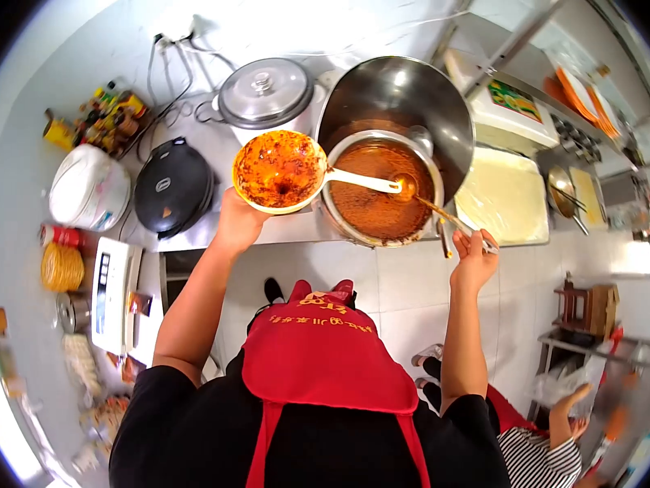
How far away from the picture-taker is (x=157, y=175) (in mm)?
613

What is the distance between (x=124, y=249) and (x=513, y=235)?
130.2 cm

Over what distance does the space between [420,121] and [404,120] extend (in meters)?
0.050

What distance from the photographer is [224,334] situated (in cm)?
136.6

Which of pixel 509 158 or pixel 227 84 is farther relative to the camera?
pixel 509 158

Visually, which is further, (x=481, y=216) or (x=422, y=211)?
(x=481, y=216)

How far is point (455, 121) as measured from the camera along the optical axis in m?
0.576

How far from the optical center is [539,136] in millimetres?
549

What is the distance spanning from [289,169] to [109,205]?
2.273ft

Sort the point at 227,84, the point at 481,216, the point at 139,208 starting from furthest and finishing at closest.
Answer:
the point at 481,216 > the point at 139,208 > the point at 227,84

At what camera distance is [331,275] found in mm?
1441

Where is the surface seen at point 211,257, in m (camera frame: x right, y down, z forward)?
(-0.162, 0.018, 0.331)

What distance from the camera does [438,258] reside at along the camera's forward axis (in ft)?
5.414

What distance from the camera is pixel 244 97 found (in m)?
0.558

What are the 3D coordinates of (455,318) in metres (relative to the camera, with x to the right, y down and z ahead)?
(0.237, 0.134, 0.394)

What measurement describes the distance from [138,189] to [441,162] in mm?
942

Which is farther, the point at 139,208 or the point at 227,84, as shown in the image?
the point at 139,208

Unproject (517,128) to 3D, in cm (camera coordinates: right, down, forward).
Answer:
(59.7, -37.4, 54.5)

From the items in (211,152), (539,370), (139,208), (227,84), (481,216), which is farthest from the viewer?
(539,370)

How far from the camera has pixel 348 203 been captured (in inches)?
21.95

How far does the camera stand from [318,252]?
1.470 m

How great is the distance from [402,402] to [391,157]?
52.8cm

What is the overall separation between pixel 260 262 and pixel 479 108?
1.309m
